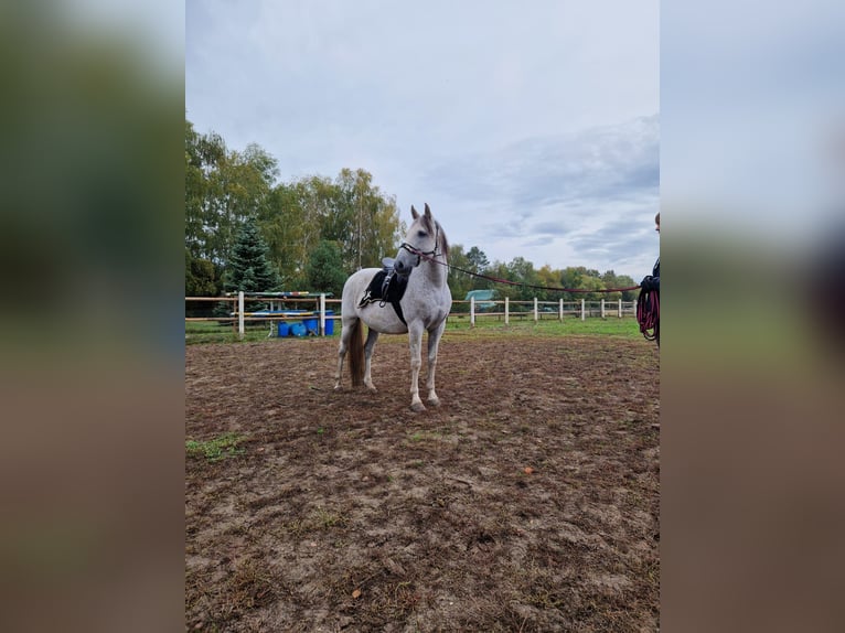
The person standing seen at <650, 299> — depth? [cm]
Looks like 390.6 centimetres.

